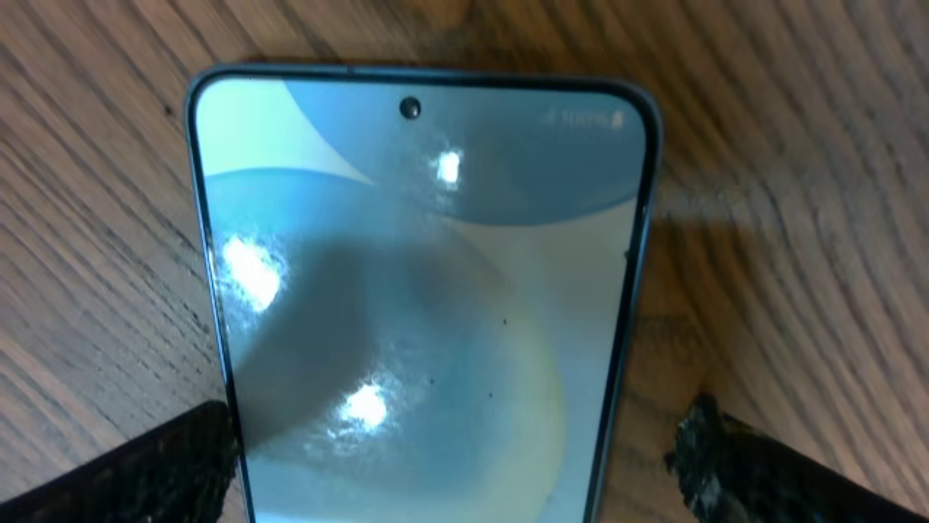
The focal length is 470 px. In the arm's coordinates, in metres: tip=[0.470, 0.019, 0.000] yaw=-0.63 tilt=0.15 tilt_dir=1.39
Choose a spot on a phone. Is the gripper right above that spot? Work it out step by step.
Phone: at (424, 198)
Going straight down, the gripper lands at: (462, 424)
Gap right in the picture: about -0.007 m
Gap up in the picture: about 0.047 m
Picture right, in the arm's axes = (cos(yaw), sin(yaw)) = (cos(-0.63), sin(-0.63)) = (0.808, -0.589)
Picture up, in the arm's axes = (-sin(yaw), cos(yaw)) = (0.589, 0.808)
Move = gap right * picture right + gap up * picture up = -0.007 * (0.808, -0.589) + 0.047 * (0.589, 0.808) = (0.022, 0.042) m
Target = tip + move = (0.470, 0.019) + (0.022, 0.042) = (0.492, 0.061) m
Length of the move = sqrt(0.022^2 + 0.042^2) = 0.047 m
Lined up (within 0.02 m)? 0.047 >= 0.02, so no
